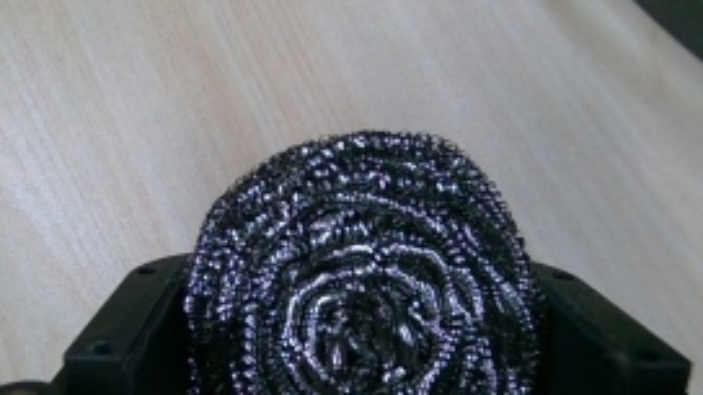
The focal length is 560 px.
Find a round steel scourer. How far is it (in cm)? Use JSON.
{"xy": [363, 295], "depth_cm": 6.9}
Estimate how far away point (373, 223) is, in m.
0.070
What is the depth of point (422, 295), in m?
0.068
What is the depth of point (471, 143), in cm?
14.2
